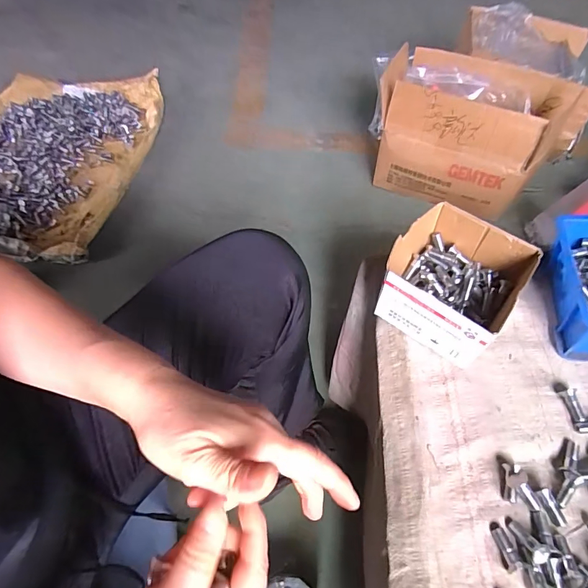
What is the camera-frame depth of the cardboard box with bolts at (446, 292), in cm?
48.7
